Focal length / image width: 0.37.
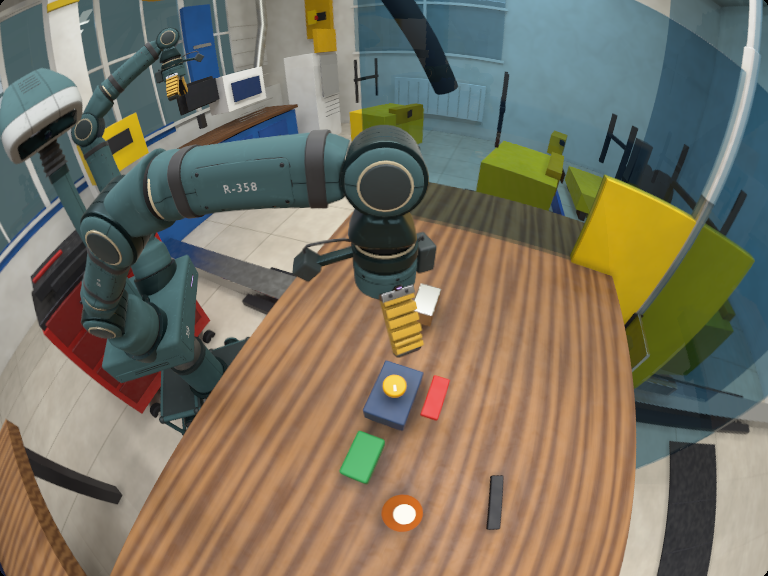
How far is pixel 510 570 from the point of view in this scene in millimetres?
327

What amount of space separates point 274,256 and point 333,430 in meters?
1.972

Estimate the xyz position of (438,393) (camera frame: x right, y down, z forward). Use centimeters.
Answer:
(10.5, 20.4, 52.3)

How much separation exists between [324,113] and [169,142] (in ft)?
8.491

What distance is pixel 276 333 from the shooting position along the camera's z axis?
0.742 metres

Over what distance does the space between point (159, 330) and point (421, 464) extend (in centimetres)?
70.6

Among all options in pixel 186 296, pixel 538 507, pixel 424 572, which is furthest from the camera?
pixel 186 296

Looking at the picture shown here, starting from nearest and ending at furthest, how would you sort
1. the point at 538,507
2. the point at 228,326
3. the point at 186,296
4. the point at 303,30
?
1. the point at 538,507
2. the point at 186,296
3. the point at 228,326
4. the point at 303,30

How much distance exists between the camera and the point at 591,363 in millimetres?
644

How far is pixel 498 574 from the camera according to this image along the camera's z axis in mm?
326

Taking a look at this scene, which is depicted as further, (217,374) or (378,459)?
(217,374)

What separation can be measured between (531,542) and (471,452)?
0.256m

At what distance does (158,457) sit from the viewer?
110.1 centimetres

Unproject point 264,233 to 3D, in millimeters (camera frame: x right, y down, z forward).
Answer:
(-1123, -512, 2511)

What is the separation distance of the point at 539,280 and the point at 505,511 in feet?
2.329

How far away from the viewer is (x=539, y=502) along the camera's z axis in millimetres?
423

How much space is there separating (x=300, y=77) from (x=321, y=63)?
0.400m

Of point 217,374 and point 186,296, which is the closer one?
point 186,296

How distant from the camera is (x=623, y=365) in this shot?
625 millimetres

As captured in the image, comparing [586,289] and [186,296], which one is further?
[586,289]

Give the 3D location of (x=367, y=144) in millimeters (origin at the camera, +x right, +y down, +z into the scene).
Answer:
(-12, -106, 195)

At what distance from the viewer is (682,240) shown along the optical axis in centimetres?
63.3

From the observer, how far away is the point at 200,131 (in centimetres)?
369.1
